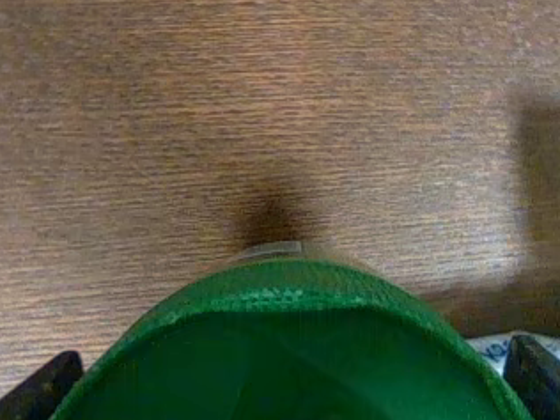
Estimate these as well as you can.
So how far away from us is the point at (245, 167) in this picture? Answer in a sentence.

By my estimate, the point at (245, 167) is 16.4 cm from the camera.

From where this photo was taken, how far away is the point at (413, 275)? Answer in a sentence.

The camera sees the point at (413, 275) at a depth of 17.4 cm.

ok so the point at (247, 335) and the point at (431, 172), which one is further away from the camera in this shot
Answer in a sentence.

Comparing the point at (247, 335) with the point at (431, 172), the object at greater depth is the point at (431, 172).

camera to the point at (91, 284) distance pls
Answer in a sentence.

The distance between the camera and the point at (91, 284) comes out to 16.8 cm.

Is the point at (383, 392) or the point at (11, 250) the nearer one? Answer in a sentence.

Out of the point at (383, 392) and the point at (11, 250), closest to the camera is the point at (383, 392).

